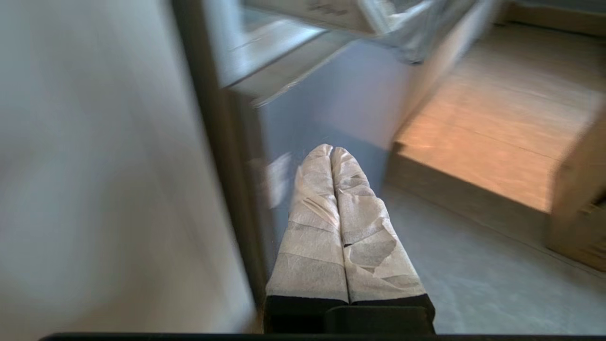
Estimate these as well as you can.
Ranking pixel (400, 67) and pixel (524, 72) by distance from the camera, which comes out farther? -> Pixel (524, 72)
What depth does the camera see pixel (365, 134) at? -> About 74.6 centimetres
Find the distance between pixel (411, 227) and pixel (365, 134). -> About 57.3 centimetres
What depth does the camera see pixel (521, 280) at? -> About 102.0 centimetres
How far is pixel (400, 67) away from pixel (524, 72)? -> About 169.9 centimetres
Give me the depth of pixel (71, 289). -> About 36.0 centimetres
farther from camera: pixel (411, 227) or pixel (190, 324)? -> Pixel (411, 227)
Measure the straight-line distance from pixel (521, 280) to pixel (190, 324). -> About 103.2 centimetres
